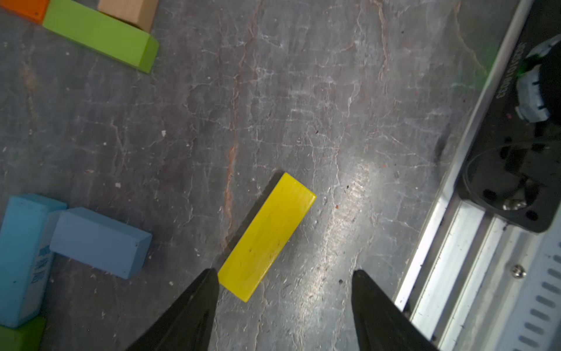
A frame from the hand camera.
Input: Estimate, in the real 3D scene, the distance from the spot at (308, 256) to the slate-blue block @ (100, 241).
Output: 15.2 cm
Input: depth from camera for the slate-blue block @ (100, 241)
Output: 13.9 cm
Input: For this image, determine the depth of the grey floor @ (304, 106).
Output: 15.4 cm
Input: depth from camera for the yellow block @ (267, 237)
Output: 14.0 cm
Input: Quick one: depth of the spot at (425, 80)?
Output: 15.5 cm
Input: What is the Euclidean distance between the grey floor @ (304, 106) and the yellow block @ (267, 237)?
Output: 9.7 cm
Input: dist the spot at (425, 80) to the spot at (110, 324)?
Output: 30.7 cm
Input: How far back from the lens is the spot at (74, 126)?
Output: 15.3 cm
